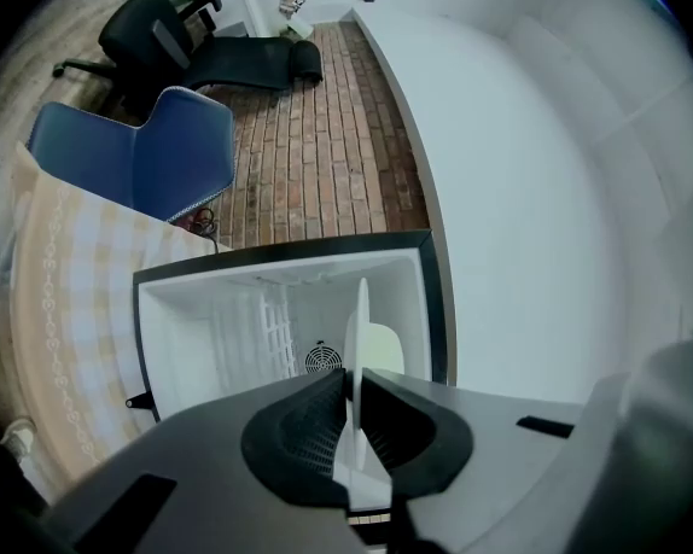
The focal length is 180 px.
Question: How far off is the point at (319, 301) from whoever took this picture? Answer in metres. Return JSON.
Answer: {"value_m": 0.393}

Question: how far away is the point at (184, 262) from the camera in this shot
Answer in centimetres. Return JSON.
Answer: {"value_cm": 20.0}

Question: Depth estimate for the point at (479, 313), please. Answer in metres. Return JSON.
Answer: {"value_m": 0.449}

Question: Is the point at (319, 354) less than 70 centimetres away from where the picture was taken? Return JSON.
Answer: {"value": true}

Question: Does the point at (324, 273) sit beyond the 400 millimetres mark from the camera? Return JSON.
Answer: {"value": false}

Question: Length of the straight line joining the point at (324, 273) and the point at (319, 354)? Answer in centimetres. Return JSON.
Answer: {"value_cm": 20.8}

